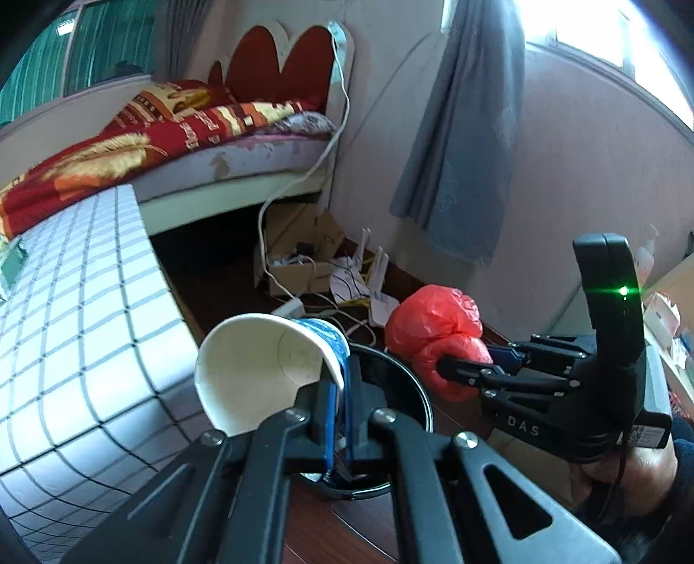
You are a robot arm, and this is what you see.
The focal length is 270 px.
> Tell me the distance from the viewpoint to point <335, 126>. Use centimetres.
It's about 79.3 cm away.
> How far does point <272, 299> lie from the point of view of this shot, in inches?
Estimated at 32.7 in.
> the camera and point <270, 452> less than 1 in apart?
No.
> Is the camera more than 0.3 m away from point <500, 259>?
Yes.
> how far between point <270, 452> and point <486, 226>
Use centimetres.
That's roughly 59.5 cm.
